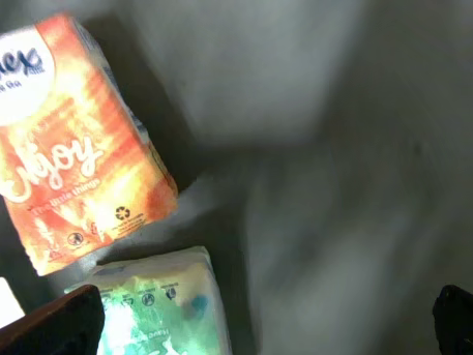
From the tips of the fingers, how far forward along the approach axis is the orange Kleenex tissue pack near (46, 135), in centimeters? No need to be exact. 3
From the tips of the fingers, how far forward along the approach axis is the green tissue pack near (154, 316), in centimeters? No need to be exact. 2
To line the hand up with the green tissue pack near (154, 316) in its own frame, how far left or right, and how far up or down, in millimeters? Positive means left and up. [40, -26]
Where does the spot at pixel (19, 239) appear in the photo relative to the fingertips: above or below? above
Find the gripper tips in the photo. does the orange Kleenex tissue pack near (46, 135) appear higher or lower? higher
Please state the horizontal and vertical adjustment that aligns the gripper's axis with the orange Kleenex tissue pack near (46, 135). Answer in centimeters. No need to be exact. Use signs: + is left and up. [7, 4]
